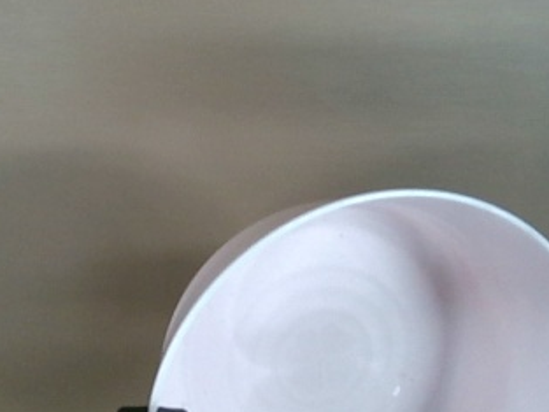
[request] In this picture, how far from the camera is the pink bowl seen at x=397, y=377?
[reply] 0.229 m or so.
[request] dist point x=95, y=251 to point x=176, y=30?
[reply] Estimated: 0.095 m.
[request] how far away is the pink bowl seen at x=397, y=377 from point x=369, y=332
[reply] Best guess: 0.018 m.
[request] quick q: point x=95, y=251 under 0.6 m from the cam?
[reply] Yes
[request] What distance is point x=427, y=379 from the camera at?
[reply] It's roughly 0.229 m from the lens.
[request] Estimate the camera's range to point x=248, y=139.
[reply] Point x=248, y=139 sits about 0.283 m away.
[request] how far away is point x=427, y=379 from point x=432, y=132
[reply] I'd say 0.116 m.
